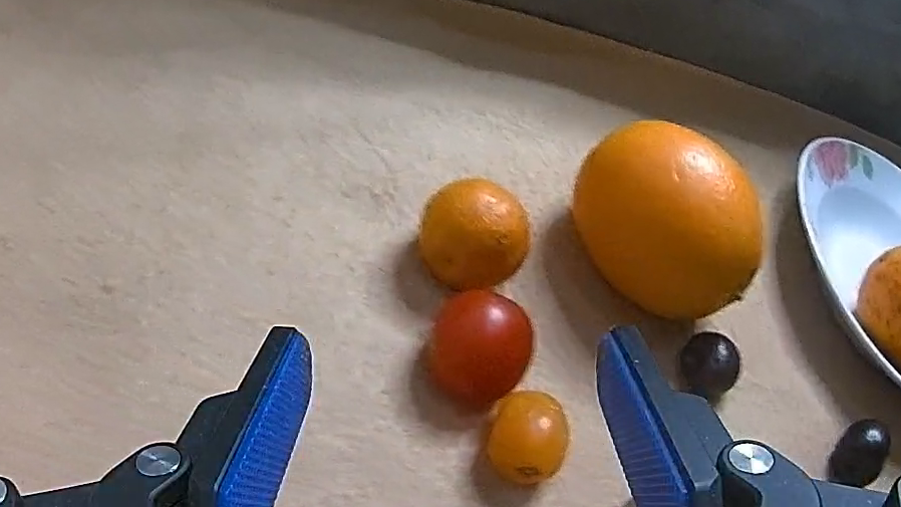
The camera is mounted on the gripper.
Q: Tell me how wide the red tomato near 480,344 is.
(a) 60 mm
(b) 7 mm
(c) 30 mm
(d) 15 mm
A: (c) 30 mm
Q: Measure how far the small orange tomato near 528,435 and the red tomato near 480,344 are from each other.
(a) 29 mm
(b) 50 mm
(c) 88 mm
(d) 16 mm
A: (a) 29 mm
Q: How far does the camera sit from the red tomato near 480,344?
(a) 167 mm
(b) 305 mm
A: (a) 167 mm
